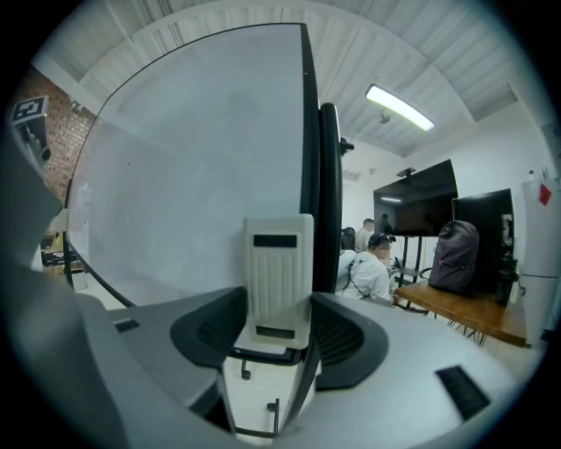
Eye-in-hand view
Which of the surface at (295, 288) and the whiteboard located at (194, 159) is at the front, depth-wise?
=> the surface at (295, 288)
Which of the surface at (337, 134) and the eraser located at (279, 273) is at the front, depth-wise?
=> the eraser located at (279, 273)
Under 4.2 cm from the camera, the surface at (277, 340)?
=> no
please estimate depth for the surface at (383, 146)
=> 212.7 cm
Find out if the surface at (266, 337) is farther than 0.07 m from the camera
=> yes
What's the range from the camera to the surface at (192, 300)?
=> 6.2 cm
